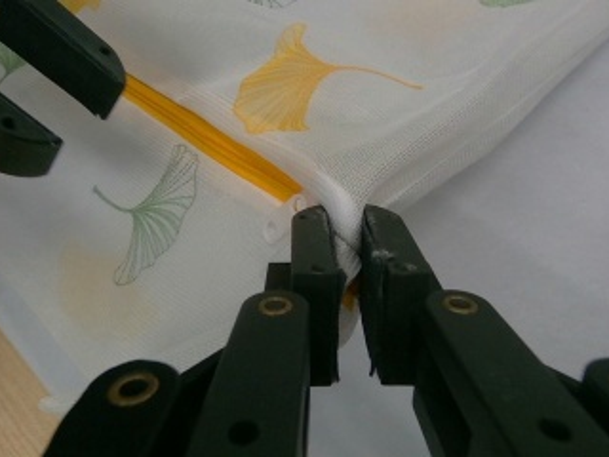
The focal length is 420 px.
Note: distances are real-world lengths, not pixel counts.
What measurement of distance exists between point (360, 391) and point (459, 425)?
0.264ft

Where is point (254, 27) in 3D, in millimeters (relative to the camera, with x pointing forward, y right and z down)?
(194, -24, -94)

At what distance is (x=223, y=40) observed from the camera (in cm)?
19.3

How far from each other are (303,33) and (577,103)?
119 mm

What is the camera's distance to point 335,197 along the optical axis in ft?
0.33

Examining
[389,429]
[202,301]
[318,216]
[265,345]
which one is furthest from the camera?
[202,301]

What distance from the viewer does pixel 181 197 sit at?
6.82 inches

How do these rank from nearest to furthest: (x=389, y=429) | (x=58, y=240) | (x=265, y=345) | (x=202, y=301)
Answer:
(x=265, y=345), (x=389, y=429), (x=202, y=301), (x=58, y=240)

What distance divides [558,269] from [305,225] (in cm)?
9.8

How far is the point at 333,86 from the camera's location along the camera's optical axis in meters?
0.17

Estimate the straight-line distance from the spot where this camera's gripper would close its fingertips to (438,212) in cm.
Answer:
5.6

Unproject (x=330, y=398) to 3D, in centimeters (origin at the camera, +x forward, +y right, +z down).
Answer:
(13.8, 0.9, 5.7)

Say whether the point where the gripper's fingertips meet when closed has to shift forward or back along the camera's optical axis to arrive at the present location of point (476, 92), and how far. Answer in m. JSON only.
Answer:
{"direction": "forward", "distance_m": 0.027}

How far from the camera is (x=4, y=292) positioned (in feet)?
0.58

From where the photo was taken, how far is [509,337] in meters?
0.06

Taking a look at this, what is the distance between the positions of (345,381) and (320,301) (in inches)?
2.84

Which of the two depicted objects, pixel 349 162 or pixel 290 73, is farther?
pixel 290 73

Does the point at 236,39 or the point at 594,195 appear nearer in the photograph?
the point at 594,195

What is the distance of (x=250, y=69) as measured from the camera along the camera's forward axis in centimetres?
18.4

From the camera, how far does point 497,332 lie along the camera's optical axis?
0.06 meters

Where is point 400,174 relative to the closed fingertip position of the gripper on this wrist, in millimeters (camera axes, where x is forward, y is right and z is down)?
(1, 14, -21)

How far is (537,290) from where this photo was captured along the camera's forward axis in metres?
0.14

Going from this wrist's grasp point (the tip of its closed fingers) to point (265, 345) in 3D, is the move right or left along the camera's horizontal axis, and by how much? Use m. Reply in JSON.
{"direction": "left", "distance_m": 0.019}

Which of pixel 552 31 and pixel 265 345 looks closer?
pixel 265 345

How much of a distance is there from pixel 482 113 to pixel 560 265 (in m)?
0.06

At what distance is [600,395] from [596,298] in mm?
97

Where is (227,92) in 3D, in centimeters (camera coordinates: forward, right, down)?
(17.7, -3.3, -5.8)
